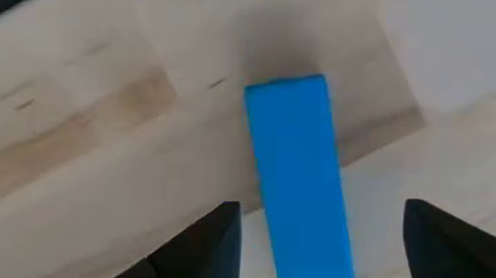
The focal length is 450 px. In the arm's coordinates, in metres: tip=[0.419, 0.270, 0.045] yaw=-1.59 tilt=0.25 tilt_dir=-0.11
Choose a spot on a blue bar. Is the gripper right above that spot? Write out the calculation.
Blue bar: pixel (302, 192)
Going straight down, the gripper lands at: (317, 191)
Offset right in the image ≈ -0.005 m
Offset up in the image ≈ 0.000 m
Image right, in the arm's axes = (cos(yaw), sin(yaw)) = (cos(-1.59), sin(-1.59)) = (-0.019, -1.000)
Image up, in the arm's axes = (-sin(yaw), cos(yaw)) = (1.000, -0.019)
Move = offset right · image right + offset up · image up = -0.005 · (-0.019, -1.000) + 0.000 · (1.000, -0.019) = (0.000, 0.005) m
Goal = tip + move = (0.419, 0.270) + (0.000, 0.005) = (0.419, 0.275) m
Length of the move = √(0.000² + 0.005²) = 0.005 m
Lined up (within 0.02 m)? 0.005 < 0.02, so yes
